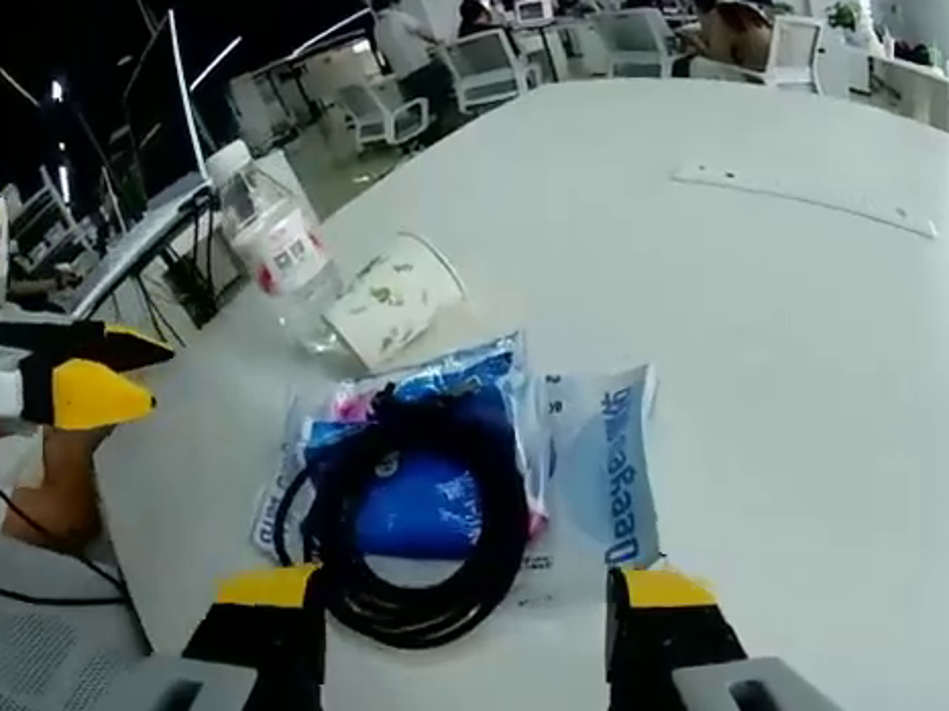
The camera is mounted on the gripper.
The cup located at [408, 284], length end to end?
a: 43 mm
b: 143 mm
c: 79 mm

c: 79 mm

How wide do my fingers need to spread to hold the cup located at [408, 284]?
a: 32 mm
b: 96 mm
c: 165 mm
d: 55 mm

d: 55 mm

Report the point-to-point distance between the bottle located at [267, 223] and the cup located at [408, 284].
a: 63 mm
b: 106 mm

b: 106 mm

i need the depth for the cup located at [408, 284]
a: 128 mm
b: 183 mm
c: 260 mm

c: 260 mm

